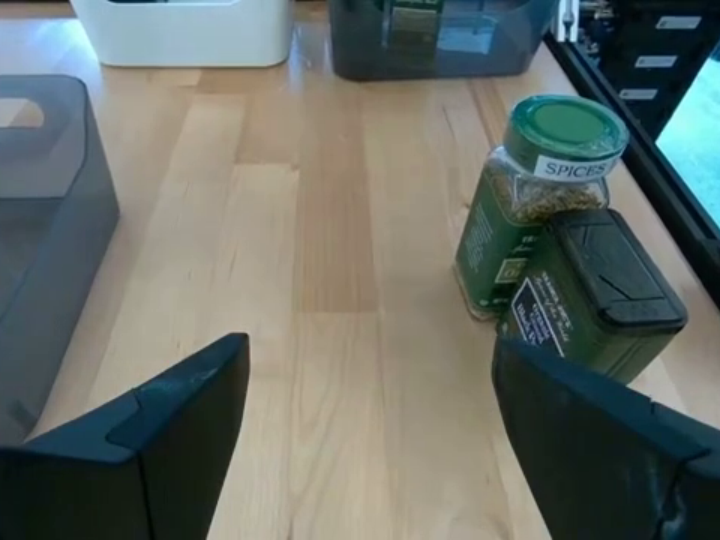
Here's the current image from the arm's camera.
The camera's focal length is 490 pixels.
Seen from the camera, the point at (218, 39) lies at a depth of 421 mm.
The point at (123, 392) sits 227 mm from the camera.
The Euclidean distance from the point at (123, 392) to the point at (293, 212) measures 152 mm.
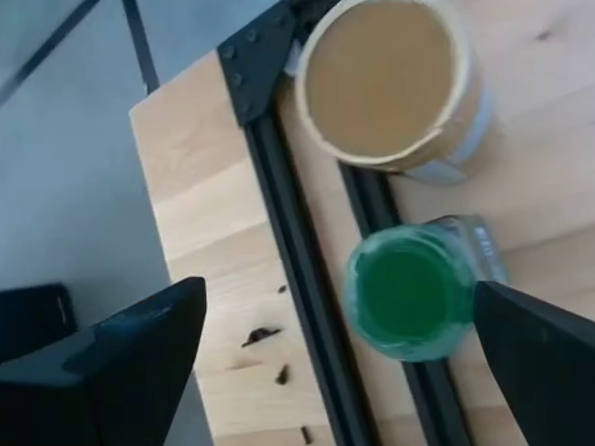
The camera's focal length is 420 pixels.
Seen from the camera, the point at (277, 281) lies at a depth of 296 mm.
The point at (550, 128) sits 213 mm from the camera.
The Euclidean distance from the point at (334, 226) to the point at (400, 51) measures 148 mm.
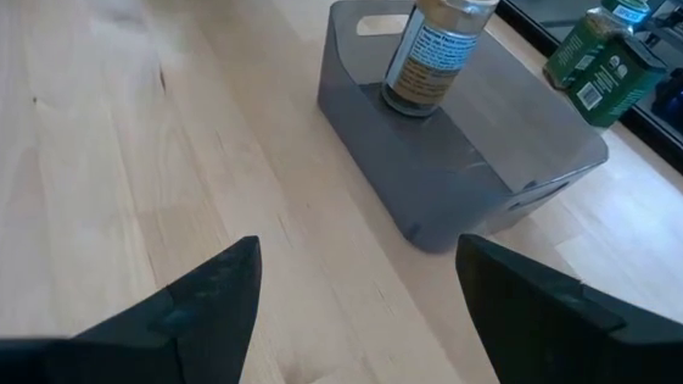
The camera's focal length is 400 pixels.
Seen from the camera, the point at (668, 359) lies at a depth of 52 mm.
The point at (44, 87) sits 280 mm from the camera.
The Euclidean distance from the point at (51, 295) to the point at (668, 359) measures 245 mm.
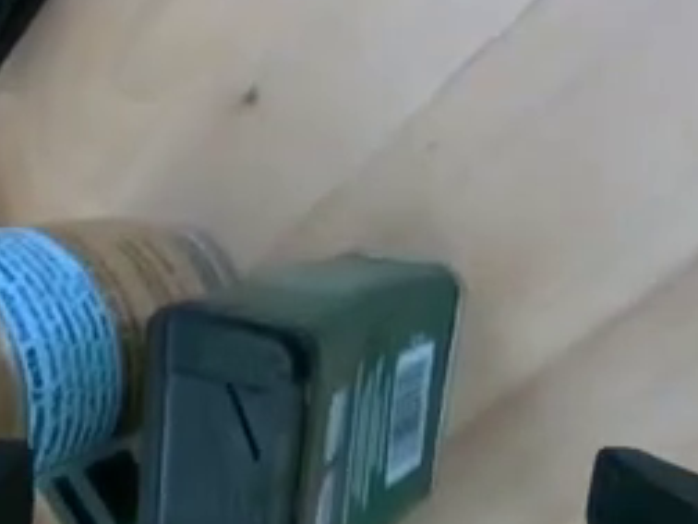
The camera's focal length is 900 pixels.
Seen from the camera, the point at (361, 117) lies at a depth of 224 mm.
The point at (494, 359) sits 216 mm from the camera.
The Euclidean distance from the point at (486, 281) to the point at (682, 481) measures 120 mm.
